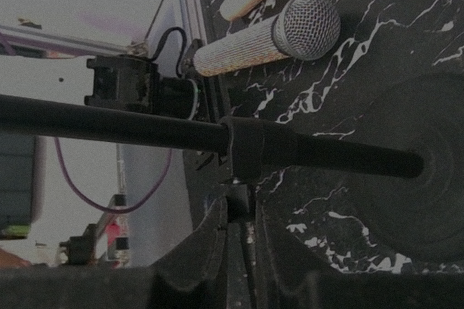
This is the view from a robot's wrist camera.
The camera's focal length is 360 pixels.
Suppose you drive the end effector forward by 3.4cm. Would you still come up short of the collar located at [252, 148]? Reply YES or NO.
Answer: NO
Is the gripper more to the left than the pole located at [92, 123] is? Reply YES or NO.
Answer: NO
